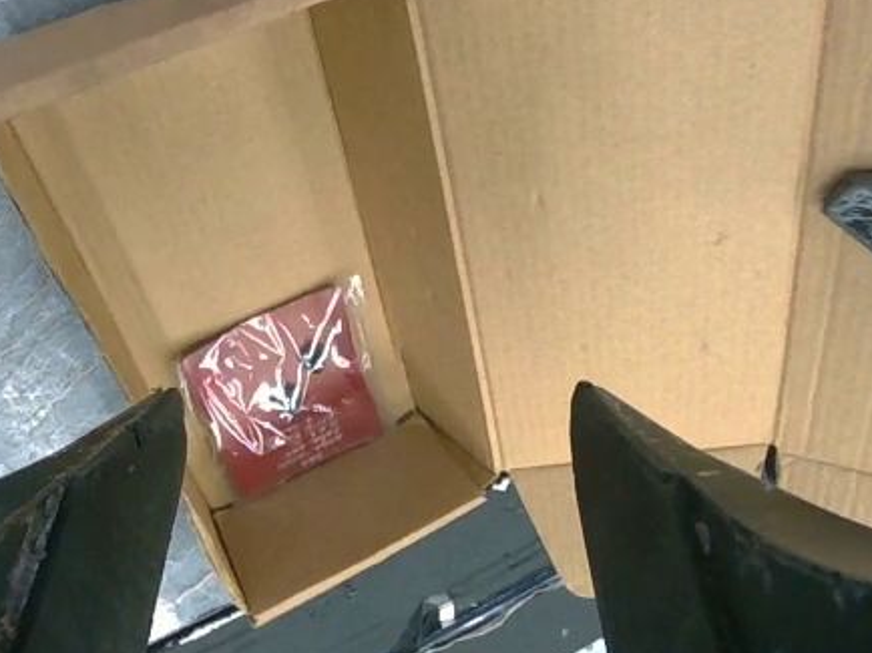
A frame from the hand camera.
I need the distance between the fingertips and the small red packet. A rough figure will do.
14 cm

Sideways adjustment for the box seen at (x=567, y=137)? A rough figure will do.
right: 5 cm

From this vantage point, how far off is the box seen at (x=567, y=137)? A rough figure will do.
20 cm

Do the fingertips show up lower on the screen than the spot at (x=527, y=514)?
no

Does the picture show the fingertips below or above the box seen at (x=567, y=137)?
below

